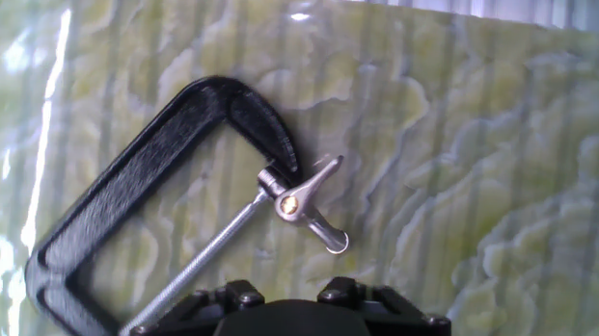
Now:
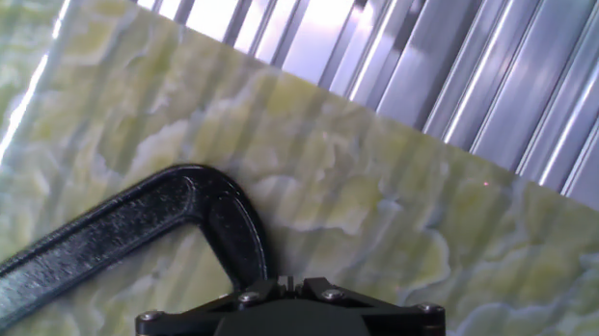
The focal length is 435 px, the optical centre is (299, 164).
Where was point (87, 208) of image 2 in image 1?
[133, 140]
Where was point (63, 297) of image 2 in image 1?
[135, 215]
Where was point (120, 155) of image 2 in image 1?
[147, 91]
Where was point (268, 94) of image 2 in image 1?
[247, 9]
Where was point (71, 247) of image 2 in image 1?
[130, 170]
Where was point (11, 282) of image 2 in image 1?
[90, 212]
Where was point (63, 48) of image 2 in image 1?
[78, 22]
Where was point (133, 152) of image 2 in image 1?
[157, 85]
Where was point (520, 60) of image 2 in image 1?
out of view
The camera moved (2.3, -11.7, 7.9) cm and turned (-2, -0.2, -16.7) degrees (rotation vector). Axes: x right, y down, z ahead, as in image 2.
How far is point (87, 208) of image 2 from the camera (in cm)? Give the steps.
Match in image 1: (133, 140)
Lens distortion: small
Corrected for the turn = (133, 140) rotated by (2, 0.2, 16.7) degrees = (150, 78)
Disparity in y = 78 − 208 = -130 px
Pixels from centre = 78 − 164 = -86 px
Depth = (focal length × move down − pixels from centre × move ahead) ÷ disparity = (435 × (-11.7) − (-86) × 7.9) ÷ (-130) = (-5089.5 − (-679.4)) ÷ (-130) = -4410.1 ÷ (-130) = 33.9 cm
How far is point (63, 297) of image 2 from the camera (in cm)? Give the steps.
Match in image 1: (135, 215)
Lens distortion: small
Corrected for the turn = (135, 215) rotated by (2, 0.2, 16.7) degrees = (131, 151)
Disparity in y = 151 − 297 = -146 px
Pixels from centre = 151 − 164 = -13 px
Depth = (focal length × move down − pixels from centre × move ahead) ÷ disparity = (435 × (-11.7) − (-13) × 7.9) ÷ (-146) = (-5089.5 − (-102.7)) ÷ (-146) = -4986.8 ÷ (-146) = 34.2 cm
